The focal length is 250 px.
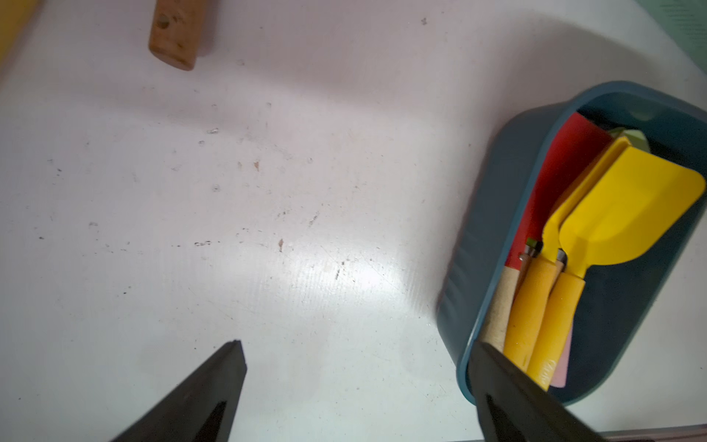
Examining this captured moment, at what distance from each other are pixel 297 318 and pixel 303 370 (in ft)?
0.194

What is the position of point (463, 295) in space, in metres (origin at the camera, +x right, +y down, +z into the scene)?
(0.089, 0.060, 0.202)

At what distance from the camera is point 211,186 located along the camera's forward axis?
0.186 meters

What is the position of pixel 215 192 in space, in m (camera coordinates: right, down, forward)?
(-0.105, -0.018, 0.187)

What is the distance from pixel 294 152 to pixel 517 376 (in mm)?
174

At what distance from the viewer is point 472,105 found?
20.0 centimetres

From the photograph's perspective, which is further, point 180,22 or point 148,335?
point 148,335

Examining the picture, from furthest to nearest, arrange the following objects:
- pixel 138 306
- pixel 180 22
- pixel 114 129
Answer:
pixel 138 306
pixel 114 129
pixel 180 22

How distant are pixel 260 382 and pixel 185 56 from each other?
25.9 cm

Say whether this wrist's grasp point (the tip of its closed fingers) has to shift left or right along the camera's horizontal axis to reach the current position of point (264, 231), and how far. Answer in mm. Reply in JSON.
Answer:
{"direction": "left", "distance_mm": 74}

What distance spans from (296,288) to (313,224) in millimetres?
58

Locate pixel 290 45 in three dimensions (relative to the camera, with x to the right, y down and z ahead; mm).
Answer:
(-44, -110, 169)

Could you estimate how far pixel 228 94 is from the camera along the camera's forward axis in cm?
17.1

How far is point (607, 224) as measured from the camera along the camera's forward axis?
0.634 ft

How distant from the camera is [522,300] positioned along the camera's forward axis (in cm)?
20.3

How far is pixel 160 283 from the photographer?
200 mm

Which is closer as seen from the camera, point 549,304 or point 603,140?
point 603,140

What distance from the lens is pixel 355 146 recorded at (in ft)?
0.638

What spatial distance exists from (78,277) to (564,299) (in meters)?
0.386

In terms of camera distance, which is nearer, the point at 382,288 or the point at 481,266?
the point at 481,266

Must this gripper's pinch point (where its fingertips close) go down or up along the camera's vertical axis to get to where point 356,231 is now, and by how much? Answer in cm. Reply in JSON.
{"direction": "up", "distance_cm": 3.9}

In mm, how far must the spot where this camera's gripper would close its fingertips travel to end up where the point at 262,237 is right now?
136

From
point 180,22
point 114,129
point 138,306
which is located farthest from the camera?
point 138,306

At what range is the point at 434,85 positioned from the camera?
19.2 cm

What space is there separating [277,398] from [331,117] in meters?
0.260

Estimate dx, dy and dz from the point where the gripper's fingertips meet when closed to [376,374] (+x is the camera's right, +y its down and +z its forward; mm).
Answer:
(24, 107, 170)

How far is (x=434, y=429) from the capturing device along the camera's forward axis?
306 mm
